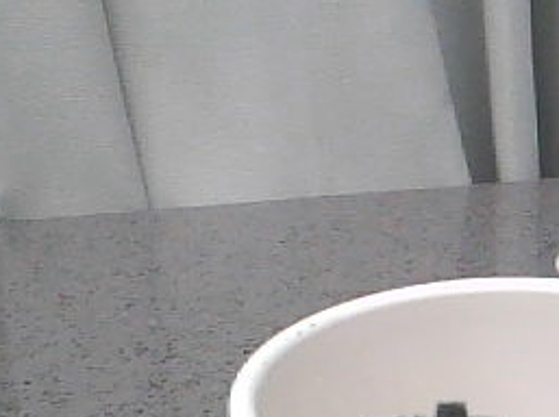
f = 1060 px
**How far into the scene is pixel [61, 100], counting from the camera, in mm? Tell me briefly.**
In camera coordinates, pixel [61, 100] has a depth of 611 millimeters.

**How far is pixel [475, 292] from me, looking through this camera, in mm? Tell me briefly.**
The distance from the camera to pixel [475, 292] is 221 millimeters.

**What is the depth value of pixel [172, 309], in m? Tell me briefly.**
The camera sees pixel [172, 309] at a depth of 0.474 meters.

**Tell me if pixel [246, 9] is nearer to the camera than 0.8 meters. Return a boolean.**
true

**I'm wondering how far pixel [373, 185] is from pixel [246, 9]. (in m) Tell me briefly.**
From pixel [246, 9] to pixel [373, 185] it is 0.123 meters.

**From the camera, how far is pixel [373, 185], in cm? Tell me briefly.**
The z-distance from the camera to pixel [373, 185] is 62.5 centimeters.

